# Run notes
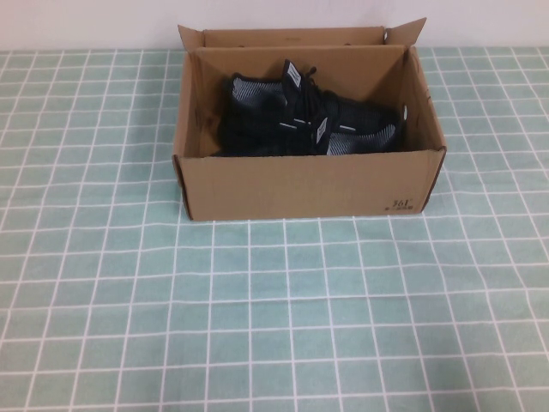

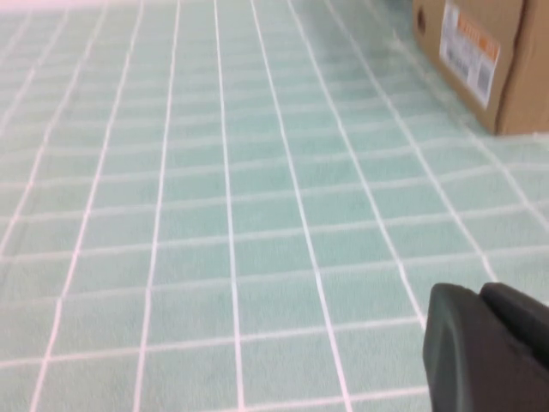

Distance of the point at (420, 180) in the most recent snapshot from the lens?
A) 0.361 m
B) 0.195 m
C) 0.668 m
A) 0.361 m

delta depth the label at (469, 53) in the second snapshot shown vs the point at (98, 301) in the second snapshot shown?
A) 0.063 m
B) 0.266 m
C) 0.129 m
C) 0.129 m

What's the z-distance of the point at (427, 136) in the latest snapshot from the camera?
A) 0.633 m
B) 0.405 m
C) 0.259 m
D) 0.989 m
B) 0.405 m

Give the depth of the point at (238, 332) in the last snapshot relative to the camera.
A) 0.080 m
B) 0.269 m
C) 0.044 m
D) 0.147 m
B) 0.269 m

